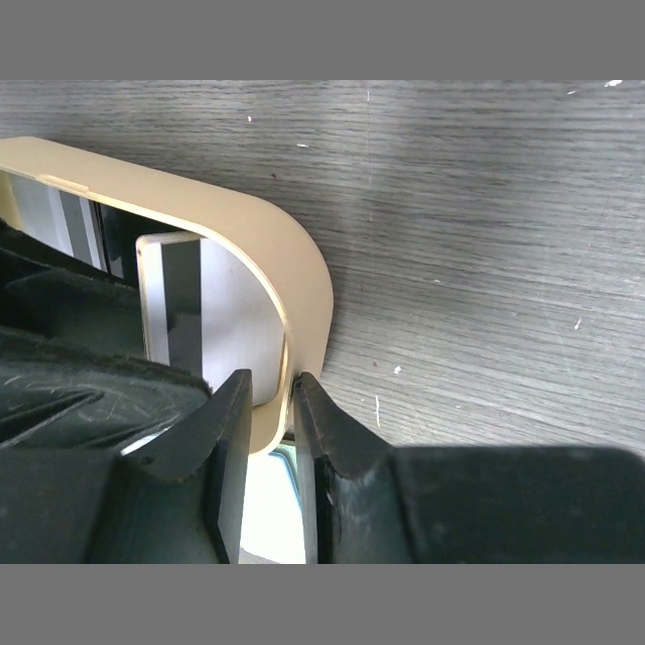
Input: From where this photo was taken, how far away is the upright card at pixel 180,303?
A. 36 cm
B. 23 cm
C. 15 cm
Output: C.
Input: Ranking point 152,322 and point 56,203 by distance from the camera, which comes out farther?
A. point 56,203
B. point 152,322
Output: A.
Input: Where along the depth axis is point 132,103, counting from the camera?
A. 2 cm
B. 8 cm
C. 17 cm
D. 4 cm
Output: C.
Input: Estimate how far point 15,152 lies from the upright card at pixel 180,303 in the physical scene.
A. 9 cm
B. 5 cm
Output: A.
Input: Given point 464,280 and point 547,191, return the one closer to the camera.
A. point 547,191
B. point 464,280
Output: A.
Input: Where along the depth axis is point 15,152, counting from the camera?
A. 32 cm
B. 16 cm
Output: B.
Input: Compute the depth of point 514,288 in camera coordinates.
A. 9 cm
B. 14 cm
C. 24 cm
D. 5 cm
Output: B.
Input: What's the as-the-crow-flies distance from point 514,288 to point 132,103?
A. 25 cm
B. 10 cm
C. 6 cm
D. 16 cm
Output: D.
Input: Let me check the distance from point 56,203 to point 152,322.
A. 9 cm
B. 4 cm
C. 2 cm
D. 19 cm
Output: A.
